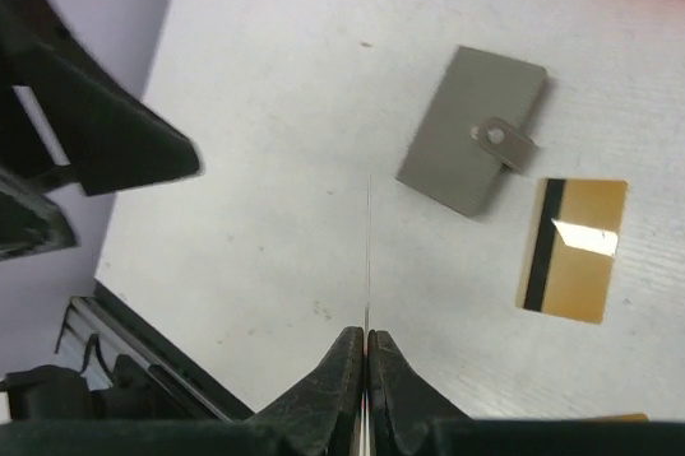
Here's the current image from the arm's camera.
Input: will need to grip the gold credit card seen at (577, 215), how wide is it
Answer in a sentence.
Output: A gripper closing on the gold credit card seen at (577, 215) needs an opening of about 5.0 centimeters.
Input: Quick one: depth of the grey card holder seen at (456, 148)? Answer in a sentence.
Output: From the look of it, the grey card holder seen at (456, 148) is 34.5 centimeters from the camera.
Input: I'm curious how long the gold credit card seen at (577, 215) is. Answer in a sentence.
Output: Physically, the gold credit card seen at (577, 215) is about 8.4 centimeters in length.
